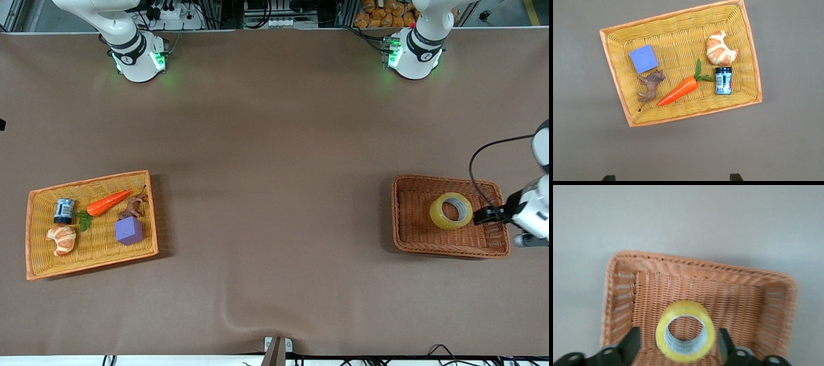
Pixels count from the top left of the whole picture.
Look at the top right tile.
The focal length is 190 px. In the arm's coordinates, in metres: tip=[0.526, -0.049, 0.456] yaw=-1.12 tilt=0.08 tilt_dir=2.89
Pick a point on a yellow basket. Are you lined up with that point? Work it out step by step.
Yellow basket: at (620, 85)
Going straight down, the gripper lands at: (689, 101)
Error right in the picture: about -0.186 m
Error up in the picture: about 0.052 m
Picture right, in the arm's axes = (cos(yaw), sin(yaw)) = (cos(-1.12), sin(-1.12)) = (0.436, -0.900)
Picture up, in the arm's axes = (-sin(yaw), cos(yaw)) = (0.900, 0.436)
Move = error right * picture right + error up * picture up = -0.186 * (0.436, -0.900) + 0.052 * (0.900, 0.436) = (-0.034, 0.190) m
New position = tip + move = (0.526, -0.049) + (-0.034, 0.190) = (0.492, 0.141) m
Distance to move = sqrt((-0.034)^2 + 0.190^2) = 0.193 m
Lined up (within 0.02 m)? 0.193 >= 0.02, so no
